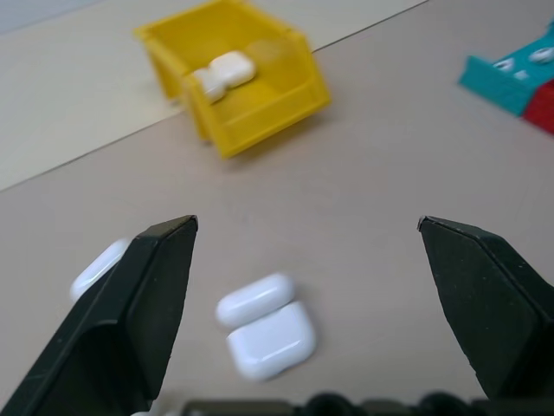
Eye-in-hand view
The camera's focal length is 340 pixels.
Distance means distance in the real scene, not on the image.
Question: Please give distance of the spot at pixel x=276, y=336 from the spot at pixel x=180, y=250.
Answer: The actual distance between the spot at pixel x=276, y=336 and the spot at pixel x=180, y=250 is close to 12.3 cm.

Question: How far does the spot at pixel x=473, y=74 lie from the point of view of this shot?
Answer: The scene depth at the spot at pixel x=473, y=74 is 32.6 cm.

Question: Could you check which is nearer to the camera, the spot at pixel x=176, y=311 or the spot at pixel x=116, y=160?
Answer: Comparing how far the spot at pixel x=176, y=311 and the spot at pixel x=116, y=160 are from the camera, the nearer is the spot at pixel x=176, y=311.

